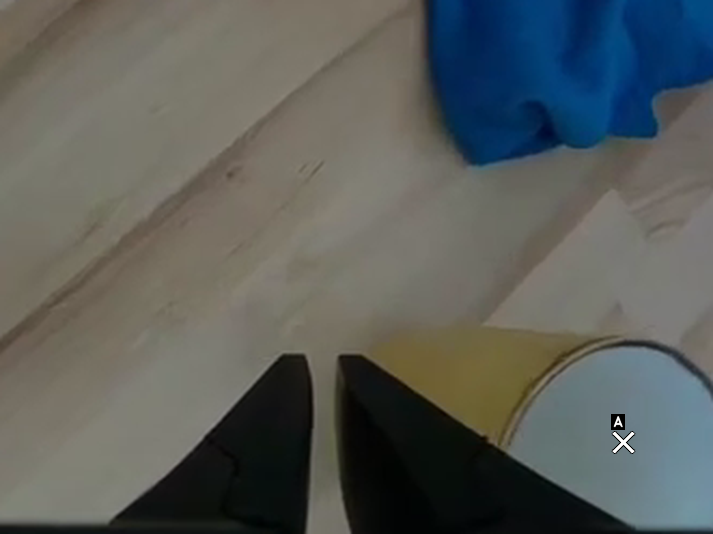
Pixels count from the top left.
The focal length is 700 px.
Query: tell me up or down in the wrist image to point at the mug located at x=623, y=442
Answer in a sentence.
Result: For the fingers to point right at the mug located at x=623, y=442, the wrist-cam view says move down.
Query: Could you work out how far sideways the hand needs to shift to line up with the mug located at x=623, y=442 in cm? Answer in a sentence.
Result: The left-right offset of the mug located at x=623, y=442 with respect to the end effector is 9.8 cm right.
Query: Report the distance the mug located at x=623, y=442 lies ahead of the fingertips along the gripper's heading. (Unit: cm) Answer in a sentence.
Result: Measured along the approach axis, the fingertips are short of the mug located at x=623, y=442 by 8.1 cm.
